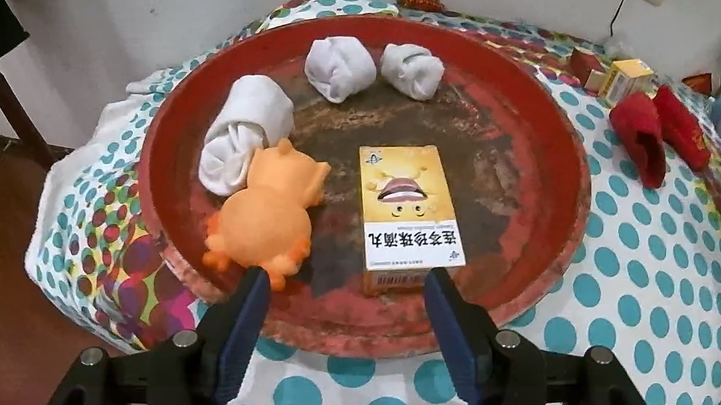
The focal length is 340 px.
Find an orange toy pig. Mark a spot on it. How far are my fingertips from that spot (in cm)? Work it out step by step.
Where the fingertips would meet: pixel (345, 269), depth ≈ 13.1 cm
Orange toy pig: pixel (261, 228), depth ≈ 15.9 cm
Forward = object depth − fingertip depth = 15.9 − 13.1 = 2.8 cm
Right of the fingertips ≈ -4.1 cm
Down from the fingertips ≈ -1.2 cm
Straight-line distance = √(forward² + right² + down²) = √(2.8² + (-4.1)² + (-1.2)²) = 5.1 cm
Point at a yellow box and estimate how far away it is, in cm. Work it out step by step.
Location: (410, 228)
Edges: (363, 220), (455, 218)
Span in the image = √((455 − 363)² + (220 − 218)²) = 92 px
True span ≈ 5.0 cm
Depth = focal length × true span ÷ span in the image = 340 × 5.0 ÷ 92 = 18.5 cm
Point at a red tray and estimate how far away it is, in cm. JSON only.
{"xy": [511, 153], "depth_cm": 24.7}
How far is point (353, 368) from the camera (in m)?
0.15
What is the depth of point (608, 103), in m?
0.30
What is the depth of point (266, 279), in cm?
10.8
